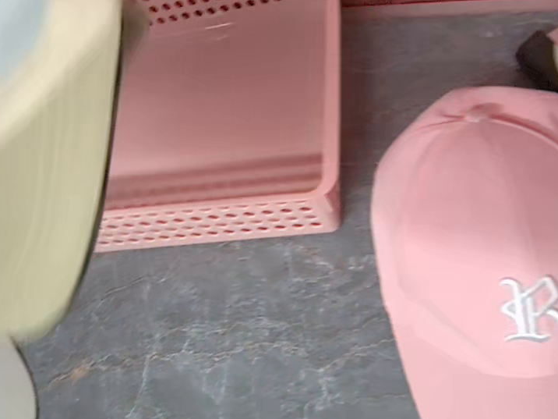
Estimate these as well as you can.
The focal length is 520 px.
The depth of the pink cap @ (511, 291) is 29.0 cm.
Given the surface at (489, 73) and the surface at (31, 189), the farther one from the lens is the surface at (489, 73).
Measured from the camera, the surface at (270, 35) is 52.8 cm away.
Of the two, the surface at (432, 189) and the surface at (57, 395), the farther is the surface at (57, 395).
